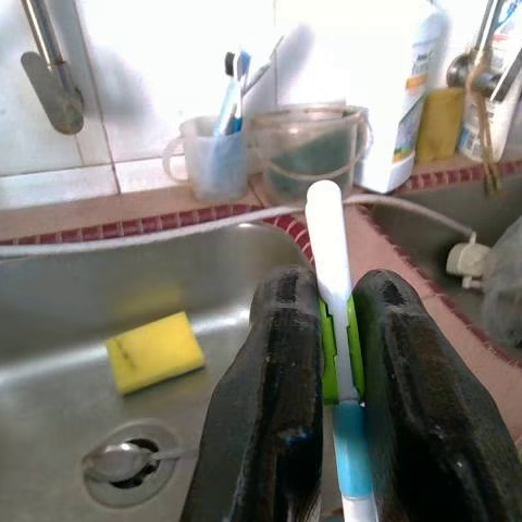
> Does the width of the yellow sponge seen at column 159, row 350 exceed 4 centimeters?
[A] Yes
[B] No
A
